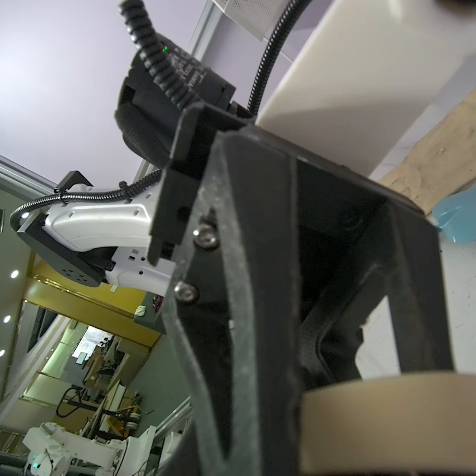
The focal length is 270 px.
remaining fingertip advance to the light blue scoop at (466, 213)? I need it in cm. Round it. 22
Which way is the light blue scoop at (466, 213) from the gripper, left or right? right
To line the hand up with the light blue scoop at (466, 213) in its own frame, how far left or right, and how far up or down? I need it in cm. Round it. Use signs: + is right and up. [23, -3]
